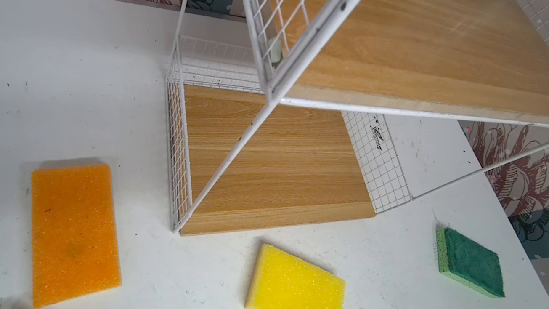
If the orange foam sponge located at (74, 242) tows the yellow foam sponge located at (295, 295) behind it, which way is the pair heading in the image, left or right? left
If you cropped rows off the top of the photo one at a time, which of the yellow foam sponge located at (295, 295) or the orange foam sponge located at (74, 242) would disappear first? the orange foam sponge
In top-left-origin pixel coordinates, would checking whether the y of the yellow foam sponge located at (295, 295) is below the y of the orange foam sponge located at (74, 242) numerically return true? no
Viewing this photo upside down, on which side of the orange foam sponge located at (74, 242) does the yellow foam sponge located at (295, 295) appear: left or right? left
